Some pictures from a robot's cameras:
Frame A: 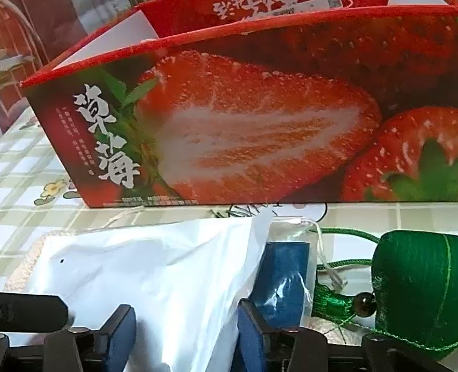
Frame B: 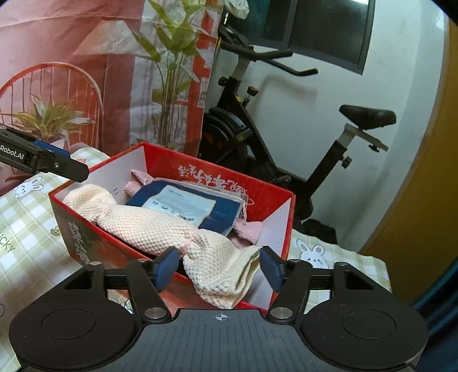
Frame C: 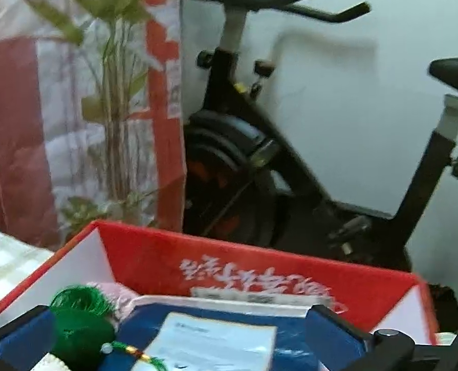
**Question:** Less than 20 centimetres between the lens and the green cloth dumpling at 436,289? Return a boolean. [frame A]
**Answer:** true

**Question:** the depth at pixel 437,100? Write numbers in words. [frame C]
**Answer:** ninety-seven centimetres

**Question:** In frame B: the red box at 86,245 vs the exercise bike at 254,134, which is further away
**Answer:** the exercise bike

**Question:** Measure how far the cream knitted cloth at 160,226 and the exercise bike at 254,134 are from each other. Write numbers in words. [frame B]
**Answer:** eighty-nine centimetres

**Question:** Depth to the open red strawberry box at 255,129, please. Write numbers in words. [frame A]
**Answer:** twenty-four centimetres

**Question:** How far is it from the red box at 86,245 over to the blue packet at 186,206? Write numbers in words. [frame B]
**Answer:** sixteen centimetres

